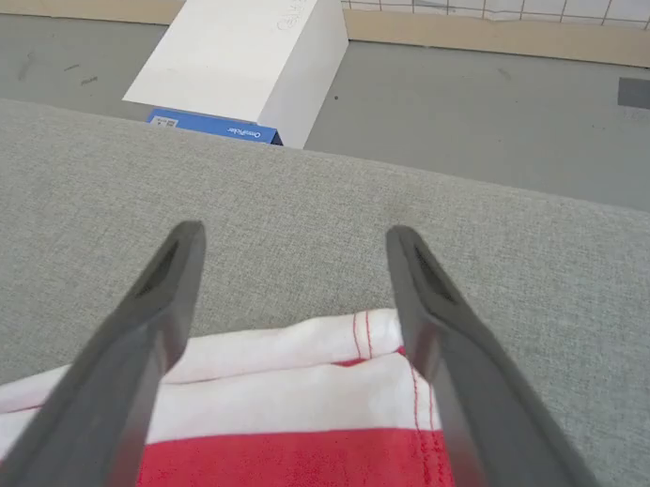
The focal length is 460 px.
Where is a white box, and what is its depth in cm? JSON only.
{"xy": [240, 45], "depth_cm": 63.7}
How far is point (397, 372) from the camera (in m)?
0.173
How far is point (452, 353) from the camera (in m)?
0.075
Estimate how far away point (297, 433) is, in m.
0.166
